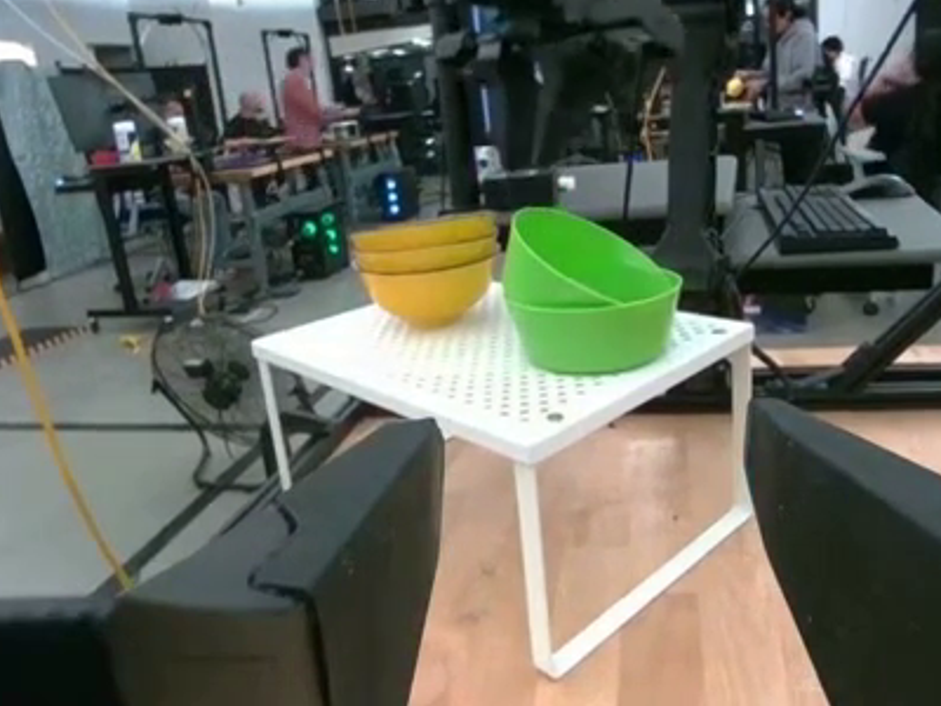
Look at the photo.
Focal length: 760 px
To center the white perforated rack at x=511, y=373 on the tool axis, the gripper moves 0.6 inches to the left and 6.4 inches down.
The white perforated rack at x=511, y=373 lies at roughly 19.6 inches from the camera.
